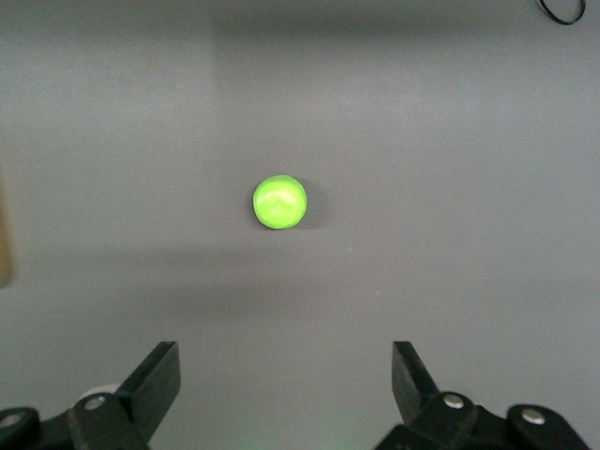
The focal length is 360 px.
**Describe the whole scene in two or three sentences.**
A bright green ball sits on a plain grey surface, with two black gripper fingers reaching in from the bottom corners. Part of a thin black loop shows at the top right, and a blurry tan object is cut off at the left edge.

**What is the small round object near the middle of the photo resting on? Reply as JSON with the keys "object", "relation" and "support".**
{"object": "bright green ball", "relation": "on", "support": "plain grey surface"}

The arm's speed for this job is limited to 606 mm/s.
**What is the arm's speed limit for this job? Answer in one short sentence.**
The arm's speed limit is 606 mm/s.

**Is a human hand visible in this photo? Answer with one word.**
No

**what depth is the point at pixel column 278, row 201 at**
It's roughly 49.4cm from the lens.

